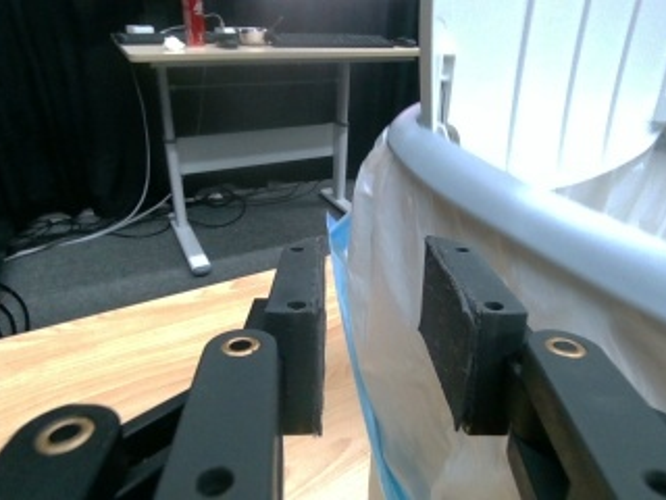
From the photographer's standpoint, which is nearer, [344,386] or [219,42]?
[344,386]

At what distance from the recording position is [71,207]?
6.157 feet

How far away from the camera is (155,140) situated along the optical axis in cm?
183.7

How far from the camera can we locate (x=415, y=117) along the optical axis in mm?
155

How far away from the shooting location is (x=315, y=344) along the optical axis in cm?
7.7

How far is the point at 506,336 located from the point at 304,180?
7.439 feet

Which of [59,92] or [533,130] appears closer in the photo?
[533,130]

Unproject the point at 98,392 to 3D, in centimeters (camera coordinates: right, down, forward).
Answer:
(-18.7, 11.4, 35.7)

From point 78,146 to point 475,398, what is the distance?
2032mm

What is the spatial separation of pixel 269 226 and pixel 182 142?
486 millimetres

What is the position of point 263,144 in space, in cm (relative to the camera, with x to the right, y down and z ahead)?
(-29.5, -44.5, 190.6)

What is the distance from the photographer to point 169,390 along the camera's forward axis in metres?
0.36

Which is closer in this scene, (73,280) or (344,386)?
(344,386)

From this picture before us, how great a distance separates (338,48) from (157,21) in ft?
2.22

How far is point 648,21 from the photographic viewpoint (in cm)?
18.7

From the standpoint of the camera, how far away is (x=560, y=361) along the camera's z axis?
0.217ft

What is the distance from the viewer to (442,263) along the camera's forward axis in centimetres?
9.1
